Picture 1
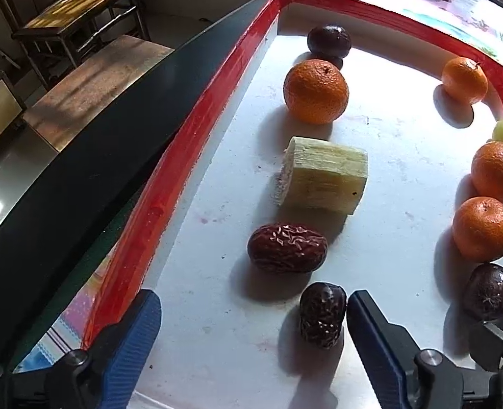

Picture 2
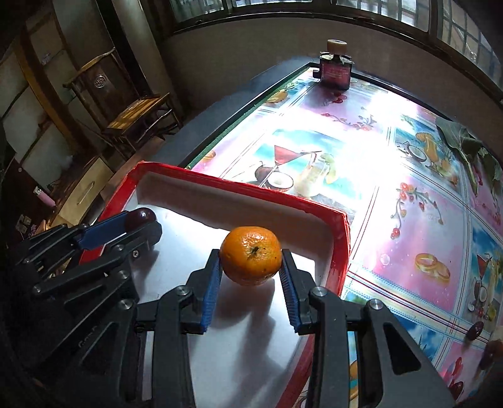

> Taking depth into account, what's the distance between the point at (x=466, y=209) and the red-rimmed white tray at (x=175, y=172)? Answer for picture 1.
My estimate is 0.140 m.
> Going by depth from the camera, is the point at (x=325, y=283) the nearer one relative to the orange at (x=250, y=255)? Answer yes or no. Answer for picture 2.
no
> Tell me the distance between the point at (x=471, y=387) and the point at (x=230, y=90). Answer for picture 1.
My estimate is 0.174 m.
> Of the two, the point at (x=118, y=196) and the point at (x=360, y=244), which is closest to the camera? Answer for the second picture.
The point at (x=360, y=244) is nearer.
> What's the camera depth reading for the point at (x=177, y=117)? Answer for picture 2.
Roughly 1.207 m.
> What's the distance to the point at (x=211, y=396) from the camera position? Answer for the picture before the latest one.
It's roughly 0.112 m from the lens.
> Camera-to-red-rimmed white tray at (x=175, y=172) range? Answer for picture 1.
0.137 m or so.
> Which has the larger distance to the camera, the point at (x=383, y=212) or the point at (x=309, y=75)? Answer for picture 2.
It would be the point at (x=309, y=75).
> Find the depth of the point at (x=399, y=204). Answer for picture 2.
Looks like 0.149 m.
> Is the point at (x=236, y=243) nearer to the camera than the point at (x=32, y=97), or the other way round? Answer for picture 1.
It looks like the point at (x=236, y=243) is nearer.
